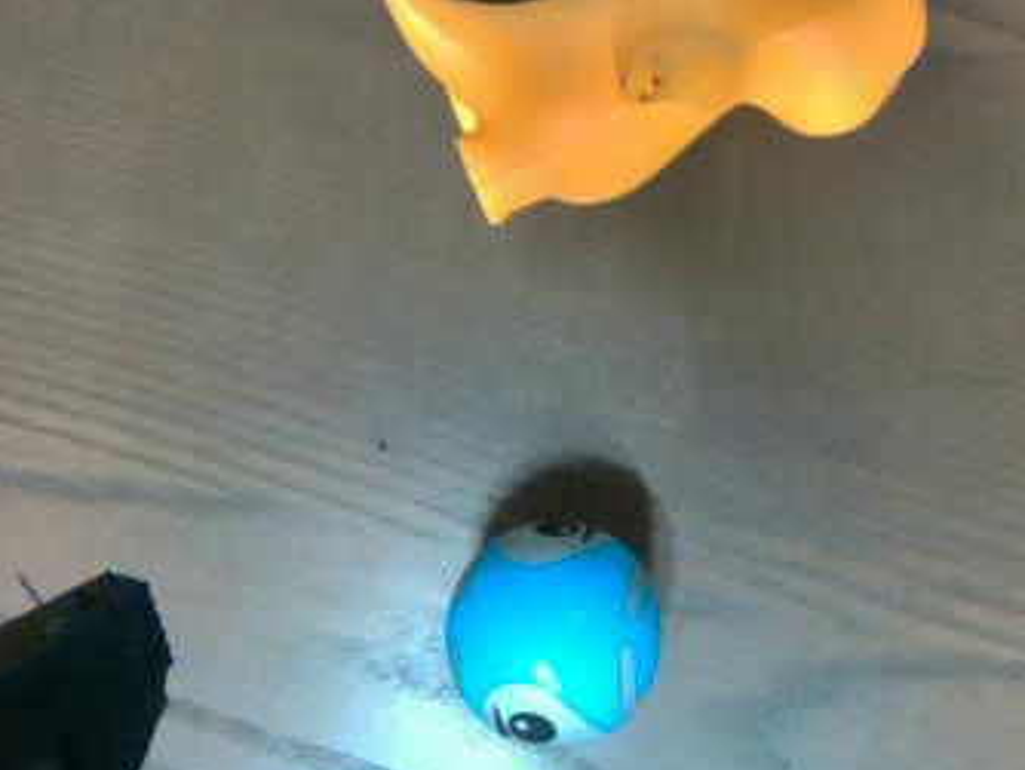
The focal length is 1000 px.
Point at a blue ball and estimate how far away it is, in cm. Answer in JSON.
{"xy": [553, 618], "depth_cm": 25.2}
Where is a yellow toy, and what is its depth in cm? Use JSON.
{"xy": [771, 19], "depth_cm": 26.2}
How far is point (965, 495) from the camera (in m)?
0.313
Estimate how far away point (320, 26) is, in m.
0.319
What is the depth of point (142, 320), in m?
0.311
